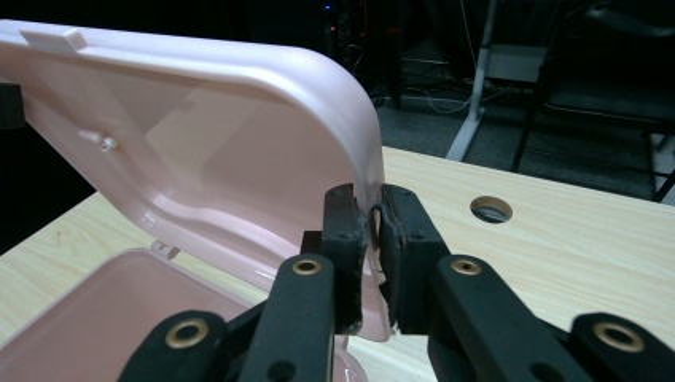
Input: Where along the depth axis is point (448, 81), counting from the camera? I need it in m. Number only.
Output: 2.026
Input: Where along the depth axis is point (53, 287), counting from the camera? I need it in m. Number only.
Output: 0.401
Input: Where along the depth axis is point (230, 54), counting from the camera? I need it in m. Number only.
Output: 0.087
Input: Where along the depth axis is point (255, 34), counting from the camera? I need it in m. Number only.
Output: 1.513
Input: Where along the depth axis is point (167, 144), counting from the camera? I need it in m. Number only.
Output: 0.183
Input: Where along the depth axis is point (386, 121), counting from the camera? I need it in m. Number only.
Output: 1.827
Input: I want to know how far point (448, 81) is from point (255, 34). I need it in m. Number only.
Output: 1.137
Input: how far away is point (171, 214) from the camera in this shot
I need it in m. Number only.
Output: 0.210
